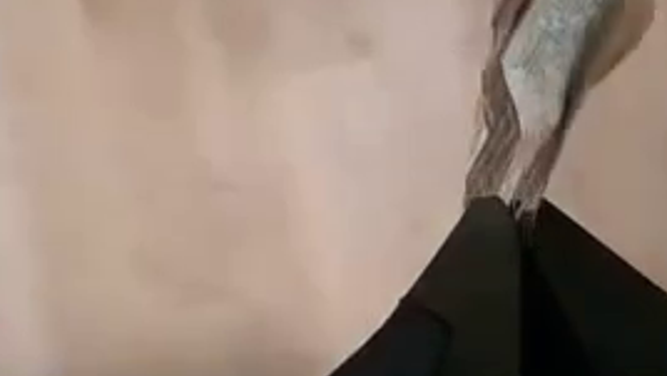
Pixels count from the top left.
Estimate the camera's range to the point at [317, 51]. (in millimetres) ~386 mm
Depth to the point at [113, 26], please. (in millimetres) ~406 mm
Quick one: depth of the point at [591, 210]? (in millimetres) ~367 mm
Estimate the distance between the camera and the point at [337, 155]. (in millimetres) ~389 mm
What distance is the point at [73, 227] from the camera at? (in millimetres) ~421 mm
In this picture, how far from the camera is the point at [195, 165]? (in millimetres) ~405 mm
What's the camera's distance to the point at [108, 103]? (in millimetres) ~411 mm
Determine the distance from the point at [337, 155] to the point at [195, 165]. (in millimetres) ~70 mm
